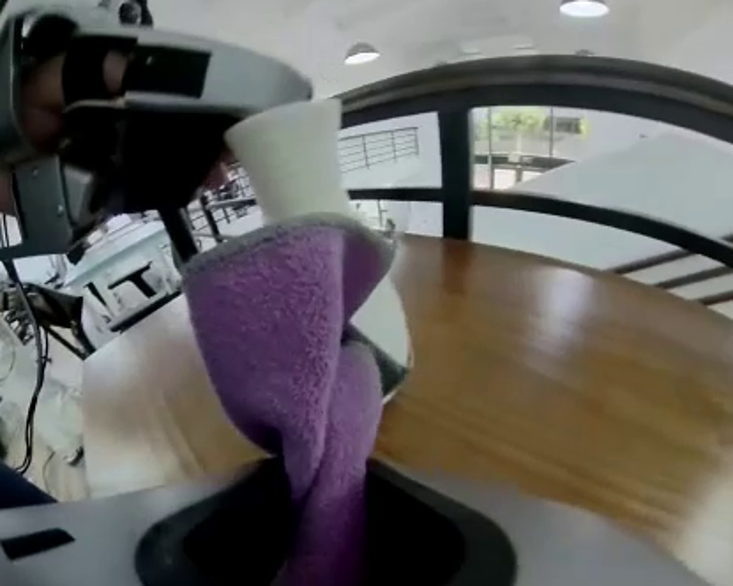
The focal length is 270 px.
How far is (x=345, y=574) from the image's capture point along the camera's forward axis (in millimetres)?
69

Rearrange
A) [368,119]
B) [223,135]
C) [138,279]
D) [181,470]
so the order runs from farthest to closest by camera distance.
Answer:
[138,279] > [368,119] > [181,470] > [223,135]

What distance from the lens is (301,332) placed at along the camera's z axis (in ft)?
0.283

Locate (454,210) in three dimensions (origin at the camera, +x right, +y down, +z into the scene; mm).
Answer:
(178, -166, 531)

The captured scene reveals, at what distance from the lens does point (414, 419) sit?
0.191m

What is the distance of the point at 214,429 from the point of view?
0.195 metres

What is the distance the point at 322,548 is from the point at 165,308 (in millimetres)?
522

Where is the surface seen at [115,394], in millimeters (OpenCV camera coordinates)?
(-329, 126, 240)

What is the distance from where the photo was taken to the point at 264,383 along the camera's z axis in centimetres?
8.2

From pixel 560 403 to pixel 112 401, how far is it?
48.9cm

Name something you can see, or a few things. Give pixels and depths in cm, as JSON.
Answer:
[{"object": "small white flower pot", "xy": [285, 150], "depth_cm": 10.2}, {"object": "purple fleecy cloth", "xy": [285, 346], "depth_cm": 8.4}]

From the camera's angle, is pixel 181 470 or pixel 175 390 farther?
pixel 175 390

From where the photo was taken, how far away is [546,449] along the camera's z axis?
0.153m

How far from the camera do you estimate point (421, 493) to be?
0.224 feet

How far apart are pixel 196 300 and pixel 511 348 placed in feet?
0.849

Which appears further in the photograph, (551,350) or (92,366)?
(92,366)

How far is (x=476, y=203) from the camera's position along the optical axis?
1.672 feet

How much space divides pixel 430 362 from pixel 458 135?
1.394 ft
